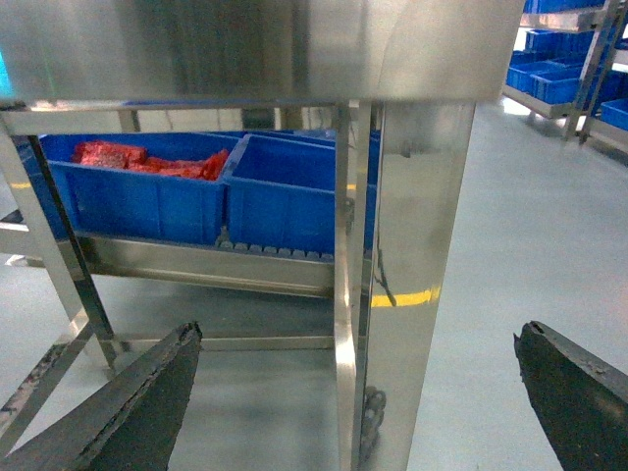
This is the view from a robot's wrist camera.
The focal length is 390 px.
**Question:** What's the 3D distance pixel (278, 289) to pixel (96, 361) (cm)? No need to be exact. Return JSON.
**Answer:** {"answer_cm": 45}

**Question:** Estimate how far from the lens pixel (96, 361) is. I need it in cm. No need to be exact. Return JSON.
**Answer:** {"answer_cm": 92}

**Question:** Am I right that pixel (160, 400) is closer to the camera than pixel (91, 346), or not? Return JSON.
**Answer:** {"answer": true}

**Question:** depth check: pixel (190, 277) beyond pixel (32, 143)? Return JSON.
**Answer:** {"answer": true}

